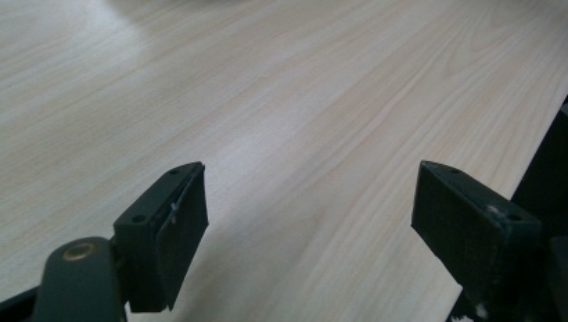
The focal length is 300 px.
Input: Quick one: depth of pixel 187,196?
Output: Roughly 8.1cm.
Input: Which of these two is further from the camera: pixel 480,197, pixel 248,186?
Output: Pixel 248,186.
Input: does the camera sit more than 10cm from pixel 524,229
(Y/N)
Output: N.
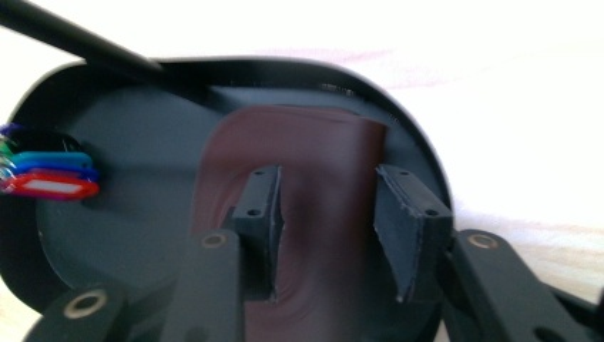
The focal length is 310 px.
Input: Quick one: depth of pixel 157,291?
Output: Roughly 6.4cm.
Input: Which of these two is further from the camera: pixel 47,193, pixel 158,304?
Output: Pixel 47,193.
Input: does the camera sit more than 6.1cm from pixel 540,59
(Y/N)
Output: Y.
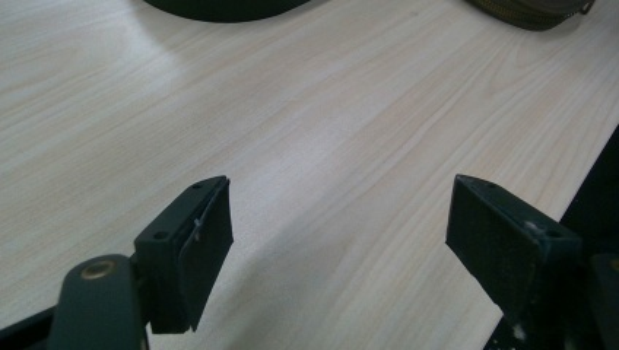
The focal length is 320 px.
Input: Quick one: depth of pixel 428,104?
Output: Roughly 19.2cm.
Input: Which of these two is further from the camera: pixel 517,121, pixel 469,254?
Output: Pixel 517,121.
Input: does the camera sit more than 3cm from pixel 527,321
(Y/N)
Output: Y.
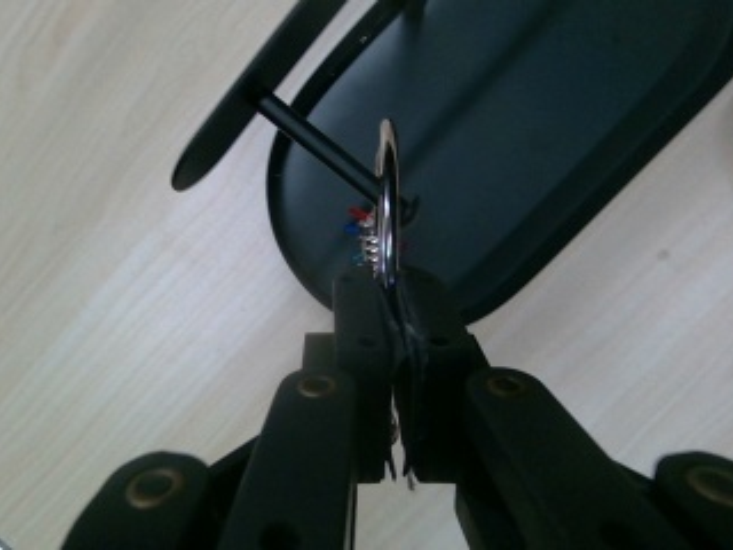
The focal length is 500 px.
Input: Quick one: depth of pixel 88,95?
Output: Roughly 27.0cm.
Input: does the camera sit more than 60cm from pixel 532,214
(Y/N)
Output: N.
